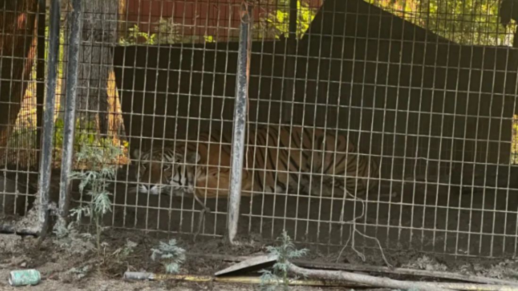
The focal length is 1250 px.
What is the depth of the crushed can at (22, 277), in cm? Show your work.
Edge pixels: (8, 279), (41, 277)
Actual size ≈ 20.9 cm
Size in the image = √((41 - 8)² + (279 - 277)²) = 33 px
Distance from the camera = focal length · actual size / size in the image = 1250 · 20.9 / 33 = 791.7 cm
